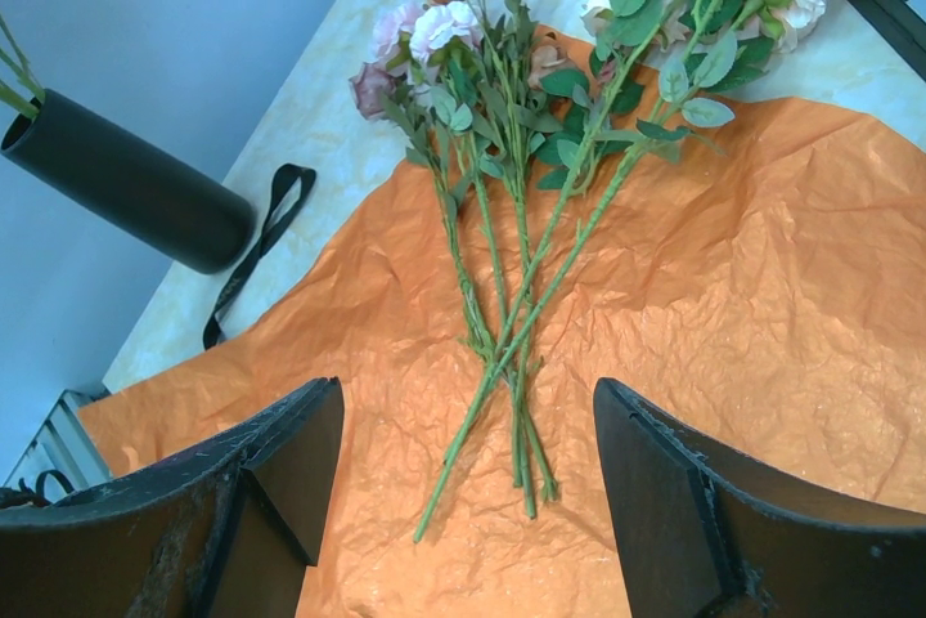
**Question:** Before the grasp: does the black vase @ (108, 170) fit within a 6in grip aperture?
**Answer:** yes

